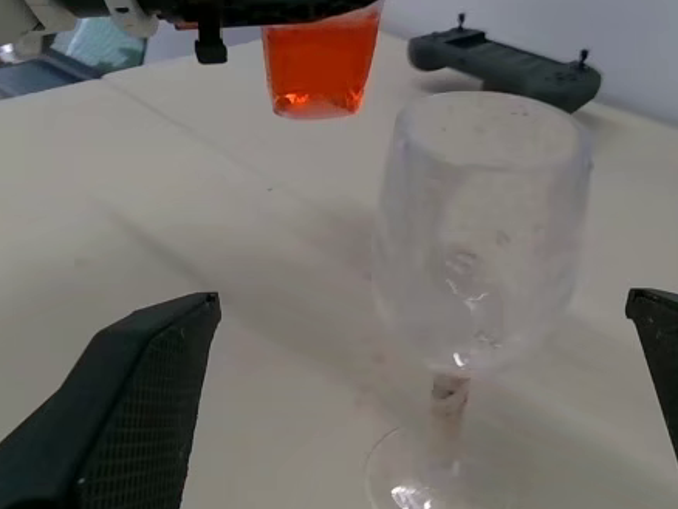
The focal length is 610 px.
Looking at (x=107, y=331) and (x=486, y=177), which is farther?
(x=486, y=177)

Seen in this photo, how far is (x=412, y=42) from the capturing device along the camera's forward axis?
667mm

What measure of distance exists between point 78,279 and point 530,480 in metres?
0.294

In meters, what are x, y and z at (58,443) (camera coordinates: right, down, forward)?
(-0.028, 0.019, 0.062)

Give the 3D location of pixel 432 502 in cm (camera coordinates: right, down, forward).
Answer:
(4.1, 10.8, 26.3)

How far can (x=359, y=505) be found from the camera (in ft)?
0.866

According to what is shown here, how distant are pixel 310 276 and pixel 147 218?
140 mm

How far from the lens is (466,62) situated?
0.629 meters

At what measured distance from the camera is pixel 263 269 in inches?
15.90

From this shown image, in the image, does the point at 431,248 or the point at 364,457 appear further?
the point at 364,457

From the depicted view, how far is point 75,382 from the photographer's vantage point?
70 mm

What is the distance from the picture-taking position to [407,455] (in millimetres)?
284

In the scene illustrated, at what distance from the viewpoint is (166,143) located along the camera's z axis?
1.848 feet

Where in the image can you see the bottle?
(319,62)

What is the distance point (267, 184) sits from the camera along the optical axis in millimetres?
499

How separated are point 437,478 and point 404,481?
0.015 metres

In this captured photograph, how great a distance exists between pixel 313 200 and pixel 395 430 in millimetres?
228

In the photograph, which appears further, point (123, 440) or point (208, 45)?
point (208, 45)
